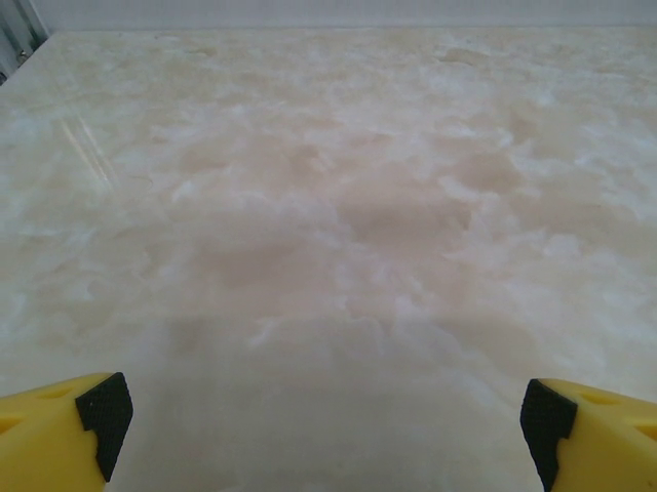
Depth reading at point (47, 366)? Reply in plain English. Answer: That's 16.6 centimetres.
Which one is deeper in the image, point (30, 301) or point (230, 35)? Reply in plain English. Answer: My answer is point (230, 35).
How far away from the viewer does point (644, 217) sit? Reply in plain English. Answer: Somewhere near 21.3 centimetres.
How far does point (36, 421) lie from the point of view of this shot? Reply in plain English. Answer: That's 6.8 centimetres.
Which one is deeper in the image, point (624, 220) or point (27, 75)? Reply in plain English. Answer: Point (27, 75) is the more distant one.
